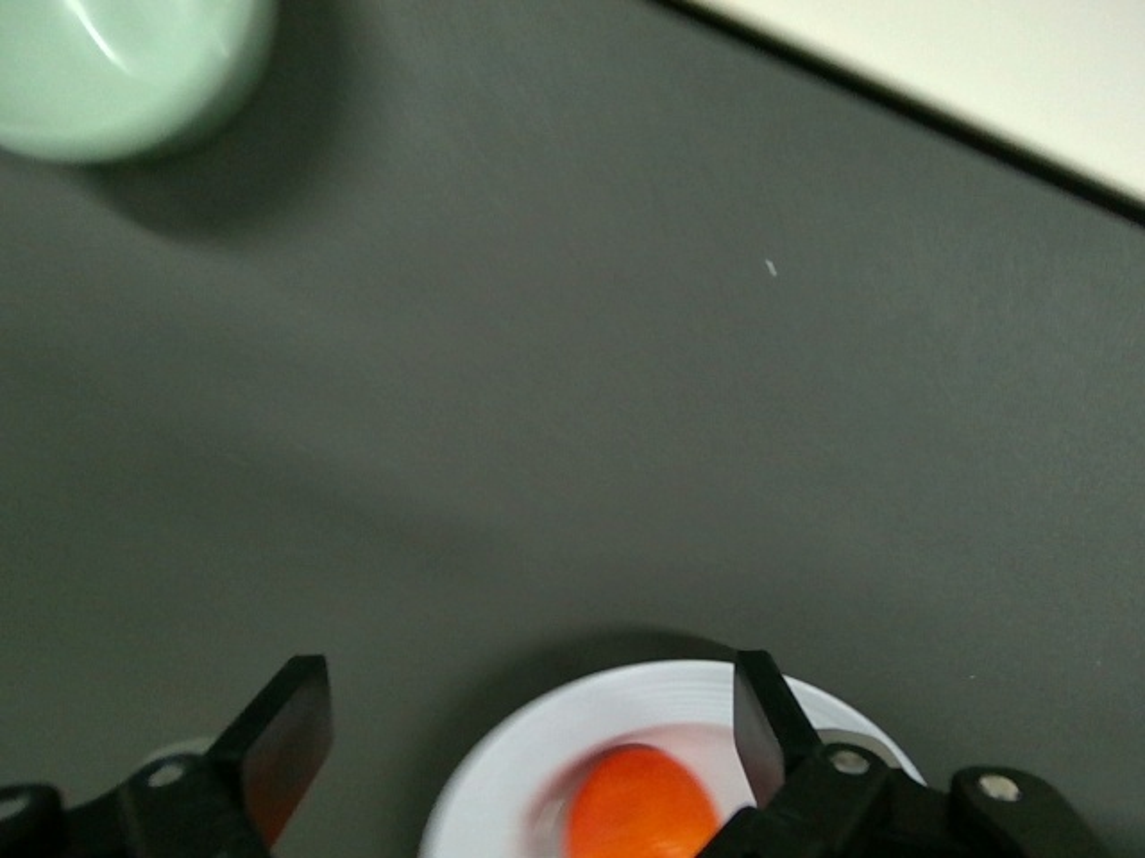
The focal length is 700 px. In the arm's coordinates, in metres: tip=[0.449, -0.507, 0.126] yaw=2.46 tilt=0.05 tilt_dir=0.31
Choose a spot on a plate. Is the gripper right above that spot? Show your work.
Plate: at (498, 808)
Going straight down, the gripper lands at: (563, 538)
Error right in the image ≈ -0.029 m
Error up in the image ≈ -0.112 m
Image right, in the arm's axes = (cos(yaw), sin(yaw)) = (cos(2.46), sin(2.46)) = (-0.777, 0.630)
Image up, in the arm's axes = (-sin(yaw), cos(yaw)) = (-0.630, -0.777)
Move = error right × image right + error up × image up = -0.029 × (-0.777, 0.630) + (-0.112) × (-0.630, -0.777) = (0.093, 0.069) m
Goal = tip + move = (0.449, -0.507) + (0.093, 0.069) = (0.542, -0.438) m
Distance to move = √(0.093² + 0.069²) = 0.116 m
Lined up (within 0.02 m)? 0.116 ≥ 0.02, so no
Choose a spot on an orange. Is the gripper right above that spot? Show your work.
Orange: at (641, 805)
Going straight down, the gripper lands at: (563, 538)
Error right in the image ≈ 0.031 m
Error up in the image ≈ -0.092 m
Image right, in the arm's axes = (cos(yaw), sin(yaw)) = (cos(2.46), sin(2.46)) = (-0.777, 0.630)
Image up, in the arm's axes = (-sin(yaw), cos(yaw)) = (-0.630, -0.777)
Move = error right × image right + error up × image up = 0.031 × (-0.777, 0.630) + (-0.092) × (-0.630, -0.777) = (0.034, 0.091) m
Goal = tip + move = (0.449, -0.507) + (0.034, 0.091) = (0.483, -0.416) m
Distance to move = √(0.034² + 0.091²) = 0.097 m
Lined up (within 0.02 m)? 0.097 ≥ 0.02, so no
